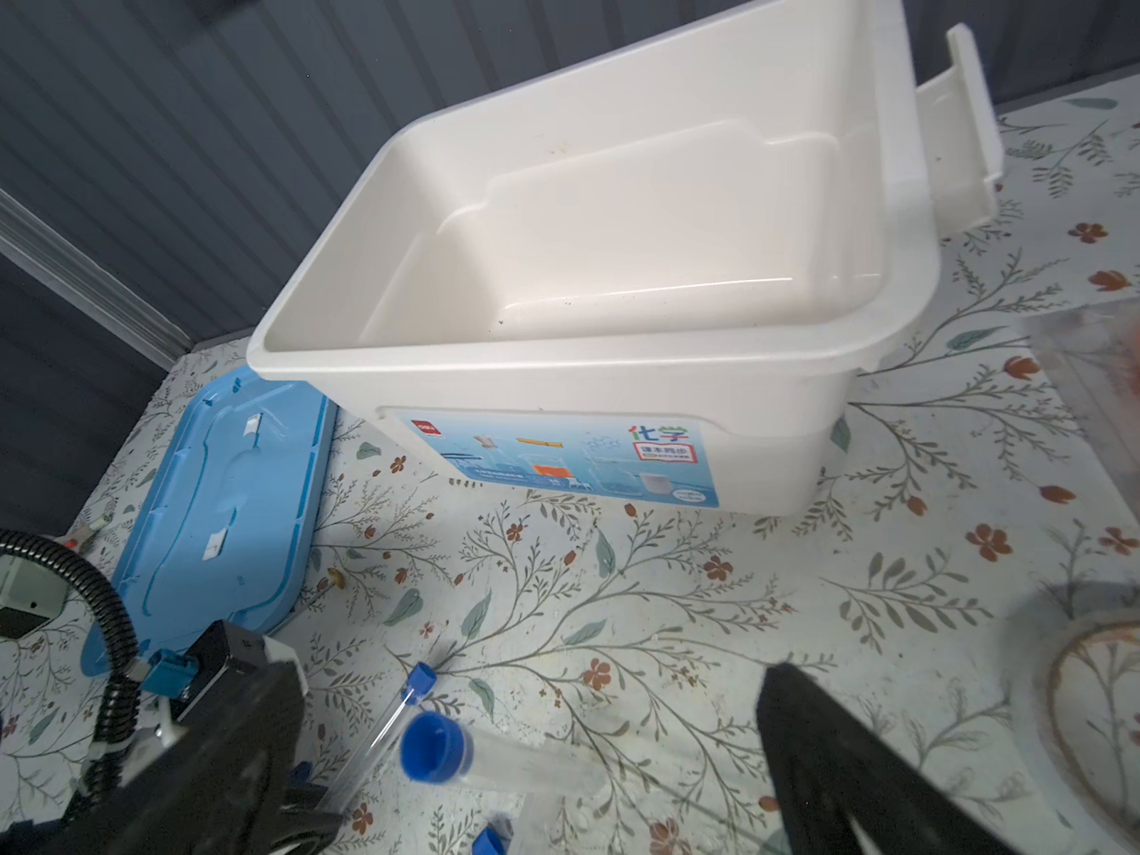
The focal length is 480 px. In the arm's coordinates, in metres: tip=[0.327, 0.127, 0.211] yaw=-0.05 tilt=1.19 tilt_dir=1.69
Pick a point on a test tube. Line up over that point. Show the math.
Test tube: pixel (449, 755)
Going straight down, the gripper lands at: (678, 778)
Error right in the picture ≈ -0.038 m
Error up in the picture ≈ -0.005 m, ignoring height (the point only appears above the landing spot because of the viewpoint)
Picture right, in the arm's axes = (cos(yaw), sin(yaw)) = (cos(-0.05), sin(-0.05)) = (0.999, -0.050)
Picture up, in the arm's axes = (-sin(yaw), cos(yaw)) = (0.050, 0.999)
Move = error right × picture right + error up × picture up = -0.038 × (0.999, -0.050) + (-0.005) × (0.050, 0.999) = (-0.038, -0.003) m
Target = tip + move = (0.327, 0.127) + (-0.038, -0.003) = (0.289, 0.124) m
Distance to move = √((-0.038)² + (-0.003)²) = 0.038 m
Already lined up (within 0.02 m)? 0.038 ≥ 0.02, so no
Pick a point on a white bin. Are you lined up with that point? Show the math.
White bin: pixel (605, 280)
Going straight down, the gripper lands at: (678, 778)
Error right in the picture ≈ 0.009 m, ignoring height (the point only appears left of the landing spot because of the viewpoint)
Error up in the picture ≈ 0.332 m
Picture right, in the arm's axes = (cos(yaw), sin(yaw)) = (cos(-0.05), sin(-0.05)) = (0.999, -0.050)
Picture up, in the arm's axes = (-sin(yaw), cos(yaw)) = (0.050, 0.999)
Move = error right × picture right + error up × picture up = 0.009 × (0.999, -0.050) + 0.332 × (0.050, 0.999) = (0.026, 0.331) m
Target = tip + move = (0.327, 0.127) + (0.026, 0.331) = (0.353, 0.458) m
Distance to move = √(0.026² + 0.331²) = 0.332 m
Lined up (within 0.02 m)? 0.332 ≥ 0.02, so no
